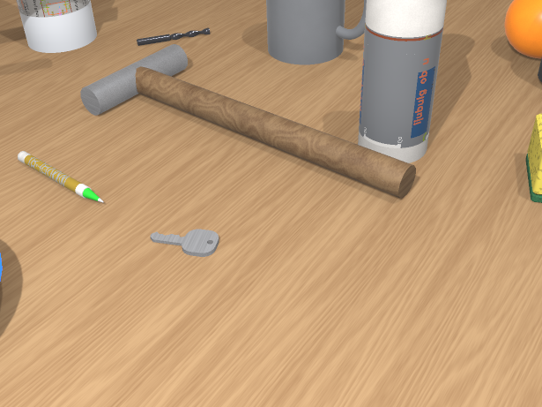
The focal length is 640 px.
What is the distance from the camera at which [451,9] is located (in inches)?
28.92

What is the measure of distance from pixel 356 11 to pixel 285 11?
0.163 meters

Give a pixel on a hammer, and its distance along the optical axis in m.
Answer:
[246,121], 0.511 m

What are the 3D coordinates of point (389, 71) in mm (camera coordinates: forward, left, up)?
(446, -83, 92)

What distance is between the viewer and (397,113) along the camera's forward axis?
465 mm

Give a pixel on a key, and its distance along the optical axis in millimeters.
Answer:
[191,242], 422 millimeters

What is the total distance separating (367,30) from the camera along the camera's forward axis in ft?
1.469

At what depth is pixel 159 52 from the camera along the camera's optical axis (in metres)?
0.605

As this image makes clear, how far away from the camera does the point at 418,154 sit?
49.3 centimetres

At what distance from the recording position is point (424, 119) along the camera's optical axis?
47.5 cm

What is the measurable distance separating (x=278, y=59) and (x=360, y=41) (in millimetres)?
94

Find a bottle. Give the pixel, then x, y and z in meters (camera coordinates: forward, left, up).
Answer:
(403, 42), at (0.431, -0.089, 0.108)

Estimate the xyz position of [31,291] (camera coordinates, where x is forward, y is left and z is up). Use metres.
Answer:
(0.395, 0.149, -0.055)

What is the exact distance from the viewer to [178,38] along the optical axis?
69.2 cm

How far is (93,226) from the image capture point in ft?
1.455
